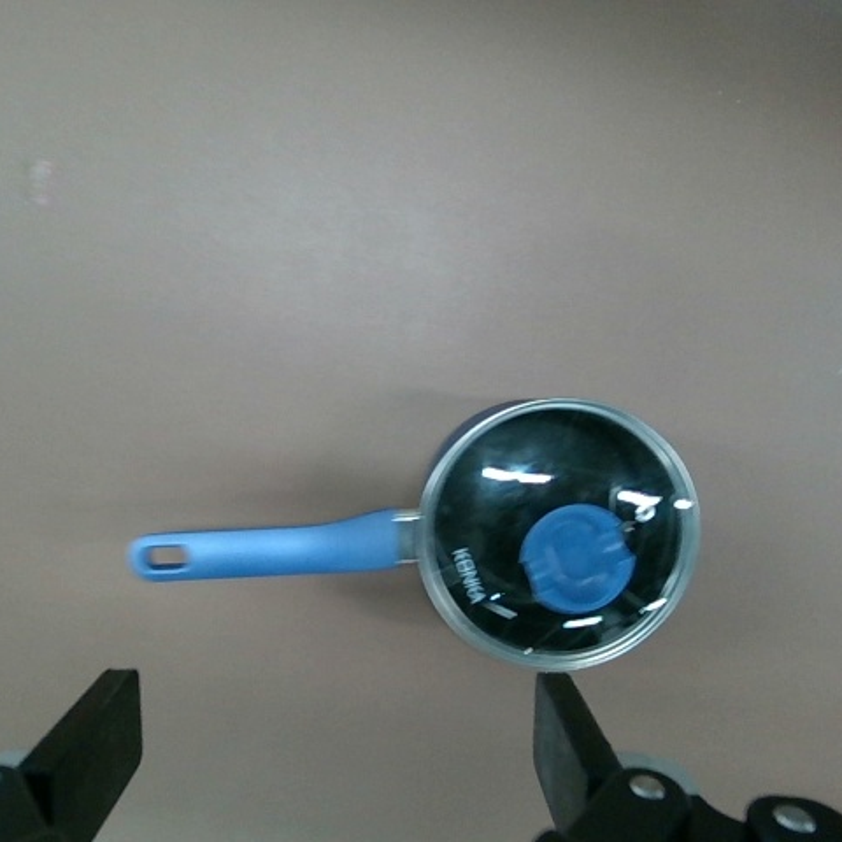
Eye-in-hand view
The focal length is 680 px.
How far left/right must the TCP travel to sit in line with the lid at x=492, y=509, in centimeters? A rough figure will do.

Roughly 8 cm right.

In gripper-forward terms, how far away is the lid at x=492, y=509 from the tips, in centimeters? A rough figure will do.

Still 25 cm.

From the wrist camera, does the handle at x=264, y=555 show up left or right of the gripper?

The handle at x=264, y=555? left.

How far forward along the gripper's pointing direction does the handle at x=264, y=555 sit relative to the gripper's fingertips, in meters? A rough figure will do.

Looks like 0.25 m.

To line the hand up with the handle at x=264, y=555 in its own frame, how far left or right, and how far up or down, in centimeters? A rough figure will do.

It's 6 cm left and 4 cm down in the gripper's frame.

